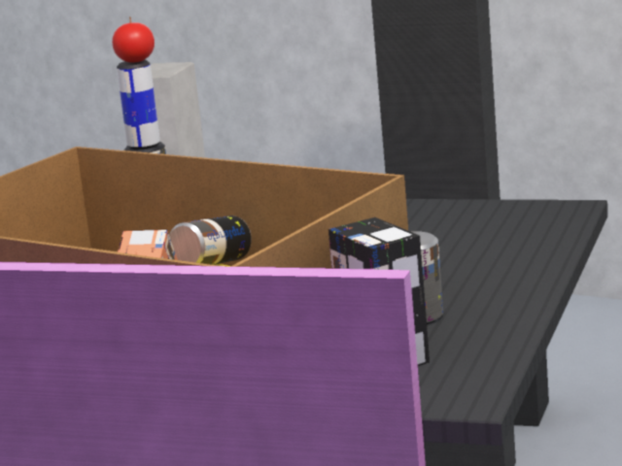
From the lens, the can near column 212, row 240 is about 2.2 meters away.
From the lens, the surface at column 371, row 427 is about 1.4 meters away.
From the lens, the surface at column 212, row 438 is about 1.5 meters away.
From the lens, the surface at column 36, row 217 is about 2.4 meters away.
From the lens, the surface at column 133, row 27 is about 2.4 meters away.
